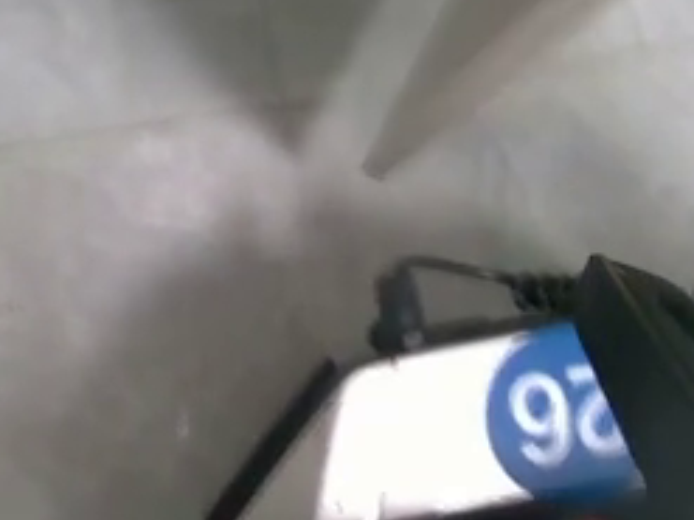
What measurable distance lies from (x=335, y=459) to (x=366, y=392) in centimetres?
4.1

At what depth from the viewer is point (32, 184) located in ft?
2.39

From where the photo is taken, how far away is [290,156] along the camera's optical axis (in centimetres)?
77.1

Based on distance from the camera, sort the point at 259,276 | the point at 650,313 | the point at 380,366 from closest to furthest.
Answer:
the point at 650,313 < the point at 380,366 < the point at 259,276

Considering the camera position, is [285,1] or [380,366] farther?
[285,1]

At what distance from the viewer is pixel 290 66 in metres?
0.78

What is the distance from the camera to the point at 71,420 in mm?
718

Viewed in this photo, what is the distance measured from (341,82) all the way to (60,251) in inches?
10.70

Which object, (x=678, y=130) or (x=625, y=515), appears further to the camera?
(x=678, y=130)

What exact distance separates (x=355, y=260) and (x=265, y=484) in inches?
11.78

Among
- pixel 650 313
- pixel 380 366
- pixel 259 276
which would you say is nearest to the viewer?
pixel 650 313

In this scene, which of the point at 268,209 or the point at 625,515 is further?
the point at 268,209

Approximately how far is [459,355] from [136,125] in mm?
368

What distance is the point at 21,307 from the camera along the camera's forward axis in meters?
0.72

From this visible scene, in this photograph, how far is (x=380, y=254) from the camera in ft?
2.54

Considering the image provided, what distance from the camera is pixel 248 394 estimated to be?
2.448ft

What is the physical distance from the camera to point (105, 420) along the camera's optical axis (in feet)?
2.37

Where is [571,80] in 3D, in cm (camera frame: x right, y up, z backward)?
(18.0, 14.7, -82.1)

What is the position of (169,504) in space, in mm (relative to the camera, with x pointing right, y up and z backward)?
(-146, -201, -727)

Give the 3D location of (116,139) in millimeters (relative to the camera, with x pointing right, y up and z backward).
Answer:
(-192, 100, -746)

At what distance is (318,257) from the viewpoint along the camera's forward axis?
2.516 ft

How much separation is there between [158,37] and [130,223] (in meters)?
0.16

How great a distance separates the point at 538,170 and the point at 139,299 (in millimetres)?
347
